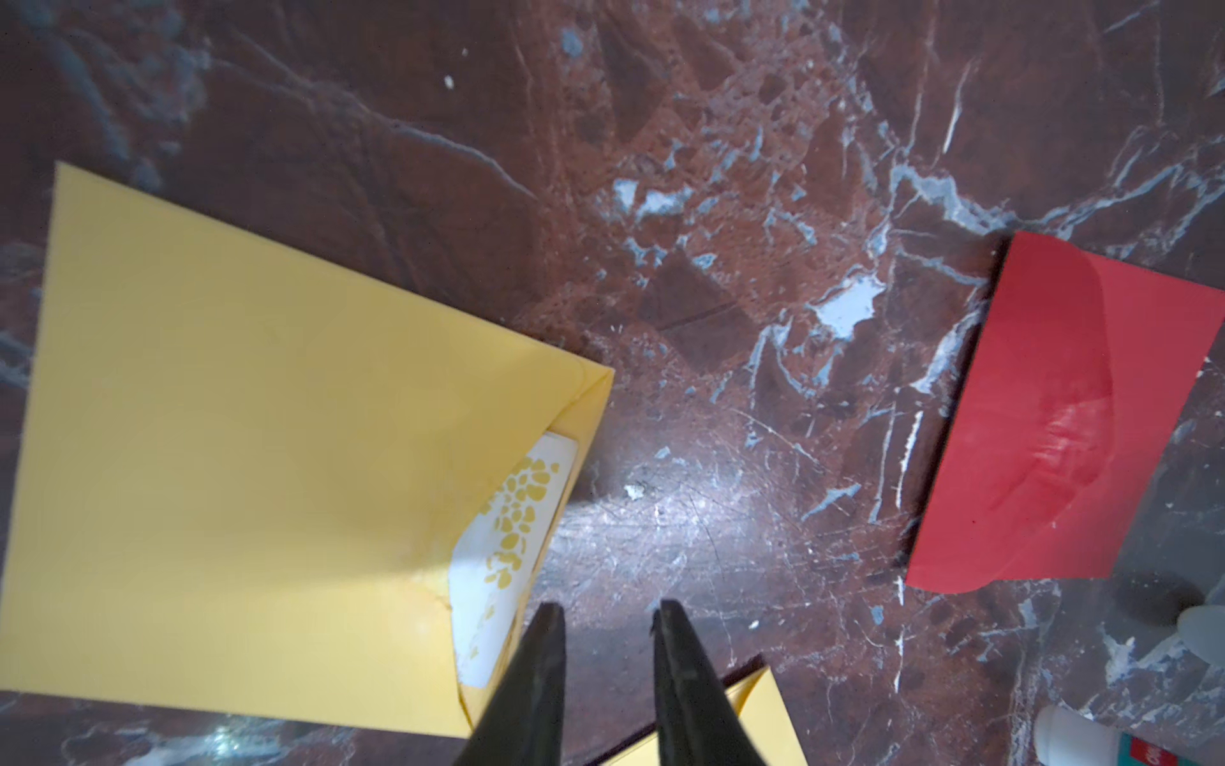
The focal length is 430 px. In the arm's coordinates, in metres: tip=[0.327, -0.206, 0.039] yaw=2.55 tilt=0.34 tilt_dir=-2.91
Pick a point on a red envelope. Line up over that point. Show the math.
Red envelope: at (1099, 333)
Spot straight below the gripper: (587, 548)
Offset right in the image: about 0.137 m
Offset up in the image: about 0.056 m
Image right, in the arm's axes = (cos(yaw), sin(yaw)) = (cos(2.55), sin(2.55)) = (-0.830, 0.558)
Image up, in the arm's axes = (-sin(yaw), cos(yaw)) = (-0.558, -0.830)
Move = offset right * image right + offset up * image up = 0.137 * (-0.830, 0.558) + 0.056 * (-0.558, -0.830) = (-0.145, 0.030) m
Target = tip + move = (0.327, -0.206) + (-0.145, 0.030) = (0.182, -0.176) m
Distance to move = sqrt((-0.145)^2 + 0.030^2) = 0.148 m
Lined up to begin with (within 0.02 m)? 0.148 >= 0.02, so no
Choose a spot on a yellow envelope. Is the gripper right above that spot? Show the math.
Yellow envelope: at (278, 424)
Spot straight below the gripper: (587, 548)
Offset right in the image: about -0.065 m
Offset up in the image: about 0.044 m
Image right, in the arm's axes = (cos(yaw), sin(yaw)) = (cos(2.55), sin(2.55)) = (-0.830, 0.558)
Image up, in the arm's axes = (-sin(yaw), cos(yaw)) = (-0.558, -0.830)
Move = offset right * image right + offset up * image up = -0.065 * (-0.830, 0.558) + 0.044 * (-0.558, -0.830) = (0.029, -0.073) m
Target = tip + move = (0.327, -0.206) + (0.029, -0.073) = (0.356, -0.279) m
Distance to move = sqrt(0.029^2 + (-0.073)^2) = 0.079 m
Lined up (within 0.02 m)? 0.079 >= 0.02, so no
